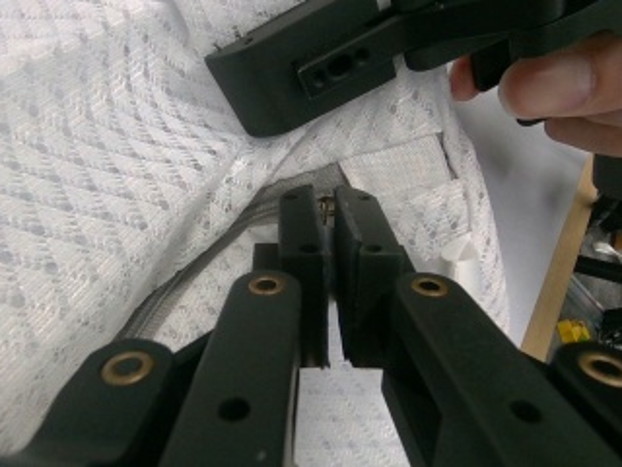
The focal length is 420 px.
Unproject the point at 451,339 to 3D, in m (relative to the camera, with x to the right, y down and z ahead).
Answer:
(0.021, 0.016, 0.063)

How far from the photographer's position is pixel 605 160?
5.93 inches

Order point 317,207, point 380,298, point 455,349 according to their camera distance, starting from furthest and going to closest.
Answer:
point 317,207 → point 380,298 → point 455,349

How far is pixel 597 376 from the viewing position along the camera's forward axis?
0.060 m

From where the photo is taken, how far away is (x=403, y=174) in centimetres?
12.5

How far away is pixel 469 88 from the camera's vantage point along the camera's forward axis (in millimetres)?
137

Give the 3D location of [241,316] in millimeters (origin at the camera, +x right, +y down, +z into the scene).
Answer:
(-11, 13, 68)

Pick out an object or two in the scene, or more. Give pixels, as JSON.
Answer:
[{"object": "zipper band", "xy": [205, 263]}]

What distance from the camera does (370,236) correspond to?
86 mm

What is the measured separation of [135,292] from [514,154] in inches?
7.60

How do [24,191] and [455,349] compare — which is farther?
[24,191]

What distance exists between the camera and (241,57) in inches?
3.79

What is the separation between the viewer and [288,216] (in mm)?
98

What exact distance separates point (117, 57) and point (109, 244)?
5.5cm

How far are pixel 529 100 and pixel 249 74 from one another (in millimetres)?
67

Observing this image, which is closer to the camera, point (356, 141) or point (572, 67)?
point (572, 67)

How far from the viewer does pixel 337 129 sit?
4.80 inches

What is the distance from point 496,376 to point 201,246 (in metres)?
0.077
